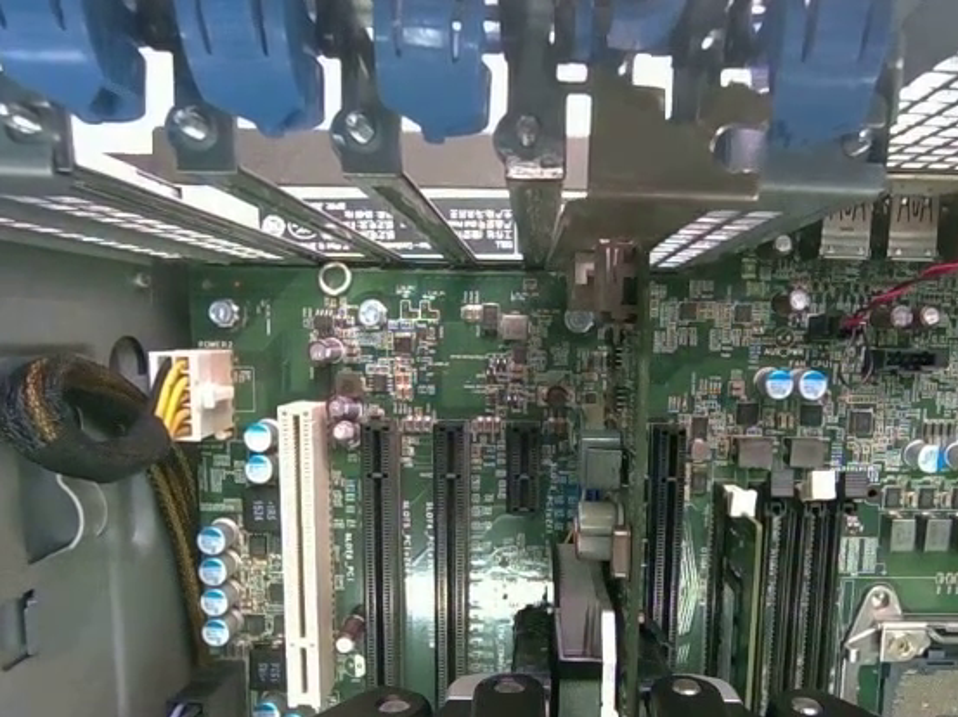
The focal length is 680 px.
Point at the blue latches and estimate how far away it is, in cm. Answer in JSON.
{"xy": [435, 52], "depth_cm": 7.0}
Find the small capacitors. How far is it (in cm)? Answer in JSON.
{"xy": [801, 380], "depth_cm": 19.0}
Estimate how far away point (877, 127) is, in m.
0.08
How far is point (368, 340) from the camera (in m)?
0.19
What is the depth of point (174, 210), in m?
0.11
